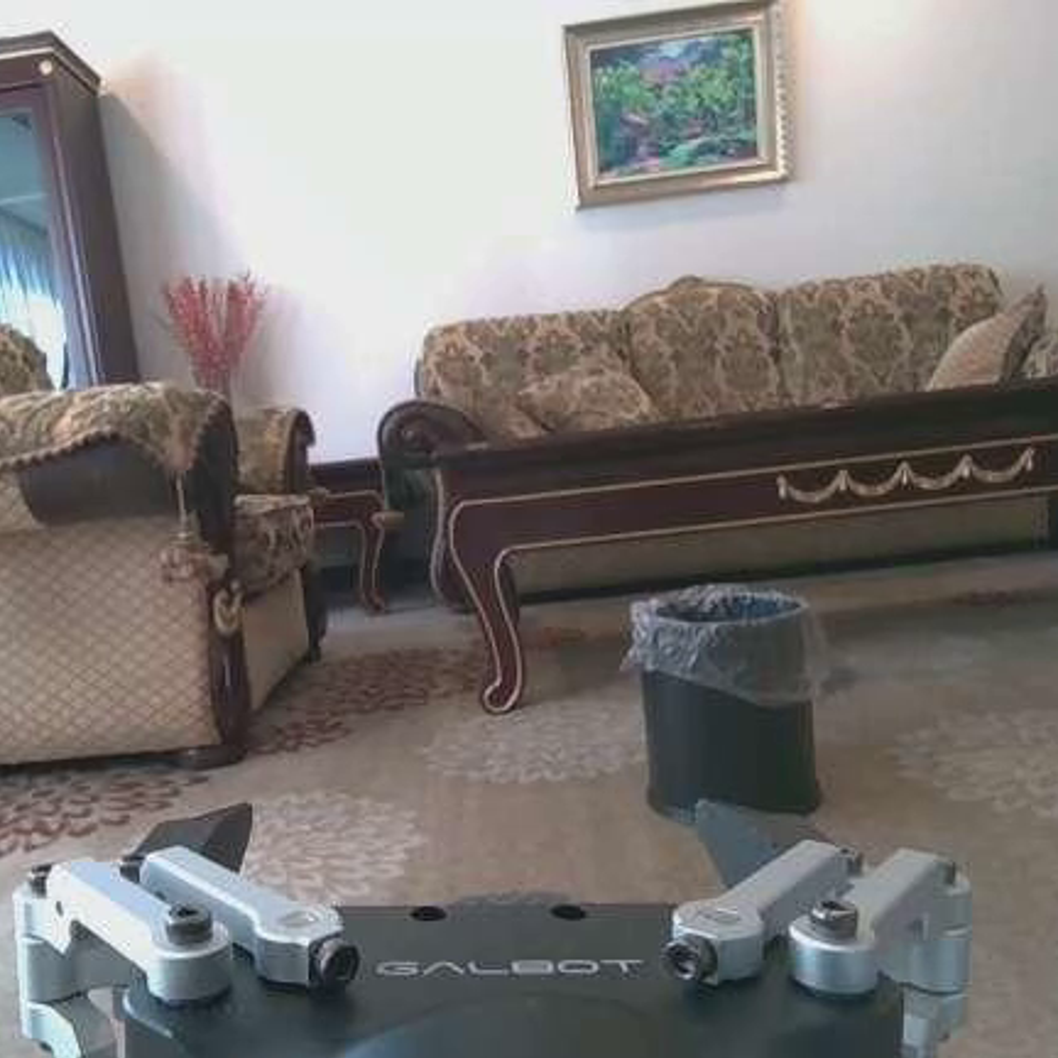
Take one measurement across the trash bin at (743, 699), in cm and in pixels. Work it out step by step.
Actual span ≈ 20.6 cm
Endpoints: (646, 708), (814, 694)
Span in pixels = √((814 − 646)² + (708 − 694)²) = 169 px
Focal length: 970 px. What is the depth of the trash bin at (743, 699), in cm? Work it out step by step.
Distance = focal length × actual span ÷ span in pixels = 970 × 20.6 ÷ 169 = 118.2 cm
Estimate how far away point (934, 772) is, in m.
1.29
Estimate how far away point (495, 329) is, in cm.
346.5
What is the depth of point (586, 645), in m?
2.35
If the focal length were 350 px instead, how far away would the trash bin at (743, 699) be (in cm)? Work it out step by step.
Distance = focal length × actual span ÷ span in pixels = 350 × 20.6 ÷ 169 = 42.7 cm
